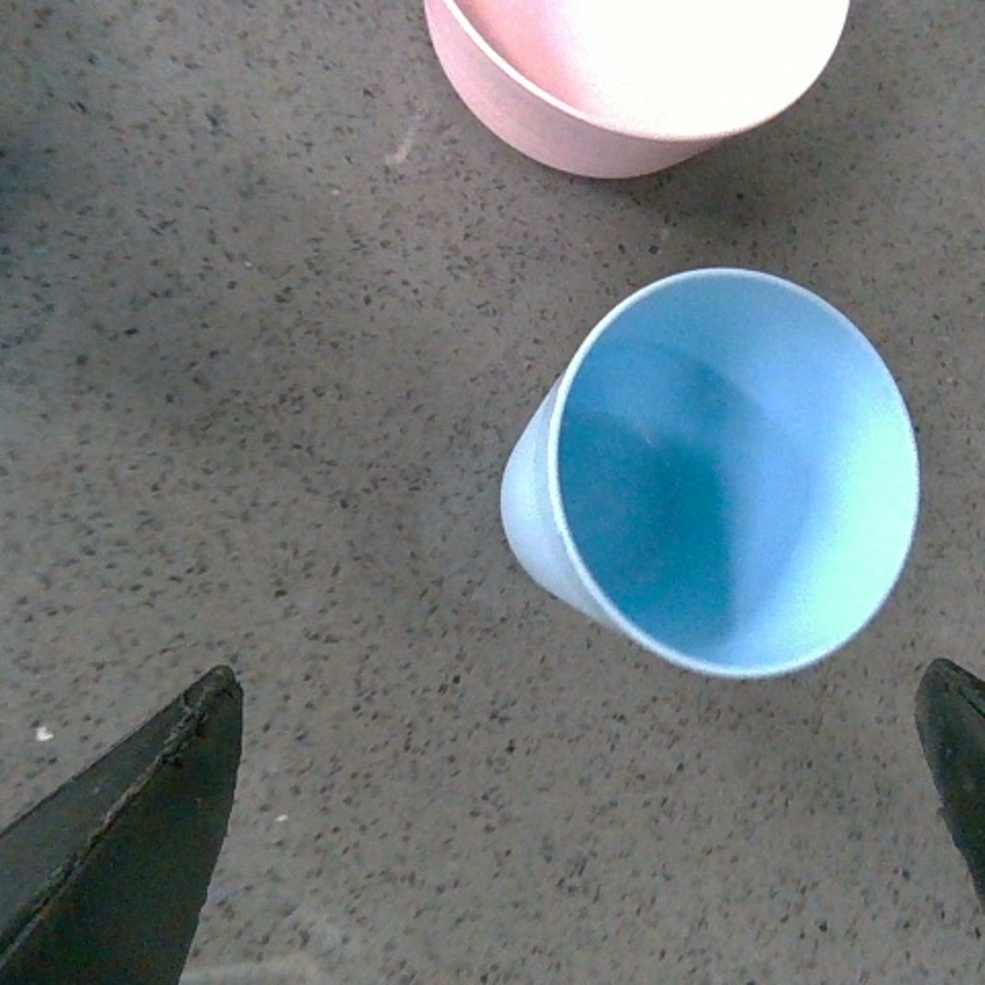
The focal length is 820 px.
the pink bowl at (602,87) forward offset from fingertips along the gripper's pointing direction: 197 millimetres
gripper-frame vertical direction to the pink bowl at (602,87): up
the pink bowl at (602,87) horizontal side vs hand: right
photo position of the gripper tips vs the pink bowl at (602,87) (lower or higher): lower
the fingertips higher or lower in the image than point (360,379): lower
